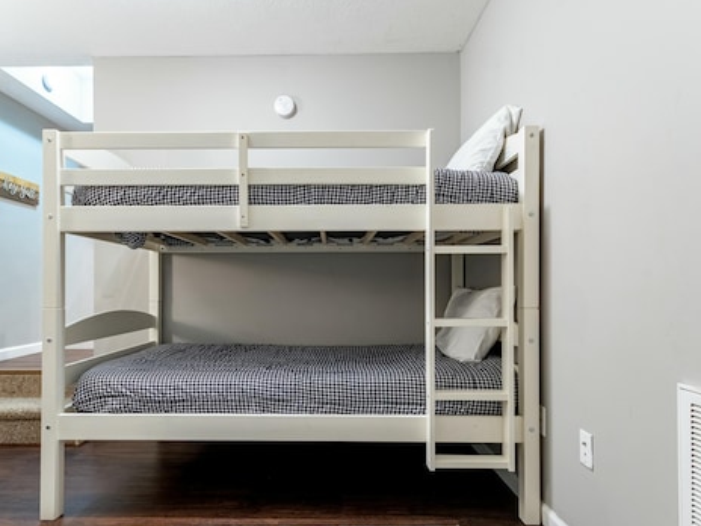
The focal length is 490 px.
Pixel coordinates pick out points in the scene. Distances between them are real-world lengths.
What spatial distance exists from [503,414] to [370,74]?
208cm

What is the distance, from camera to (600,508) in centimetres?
139

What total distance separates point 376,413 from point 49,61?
112 inches

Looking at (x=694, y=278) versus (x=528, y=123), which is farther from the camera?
(x=528, y=123)

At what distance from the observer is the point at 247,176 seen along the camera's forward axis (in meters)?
1.70

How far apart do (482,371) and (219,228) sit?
1081 mm

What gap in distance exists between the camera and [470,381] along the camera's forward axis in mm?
1744

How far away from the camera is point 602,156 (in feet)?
4.70

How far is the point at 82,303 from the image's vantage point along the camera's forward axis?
13.9 feet

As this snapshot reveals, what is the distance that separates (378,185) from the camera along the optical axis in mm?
1740

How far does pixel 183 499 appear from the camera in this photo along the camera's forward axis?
6.11 ft

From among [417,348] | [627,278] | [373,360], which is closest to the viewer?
[627,278]

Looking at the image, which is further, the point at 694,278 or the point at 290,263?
the point at 290,263

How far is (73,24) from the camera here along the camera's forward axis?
251 centimetres

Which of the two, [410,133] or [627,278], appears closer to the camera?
[627,278]

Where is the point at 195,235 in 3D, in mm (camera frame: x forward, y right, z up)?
(2331, -756, 134)

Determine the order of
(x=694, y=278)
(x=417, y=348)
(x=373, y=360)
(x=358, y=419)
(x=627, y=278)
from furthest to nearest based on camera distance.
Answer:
(x=417, y=348)
(x=373, y=360)
(x=358, y=419)
(x=627, y=278)
(x=694, y=278)

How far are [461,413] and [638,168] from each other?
94cm

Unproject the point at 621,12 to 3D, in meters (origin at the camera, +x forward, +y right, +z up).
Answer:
(1.35, 0.71, 0.66)

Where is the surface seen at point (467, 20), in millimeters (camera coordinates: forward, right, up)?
(2574, 595, 1239)

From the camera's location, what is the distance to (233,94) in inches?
114

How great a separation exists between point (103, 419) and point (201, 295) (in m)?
1.23

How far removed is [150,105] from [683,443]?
9.65 feet
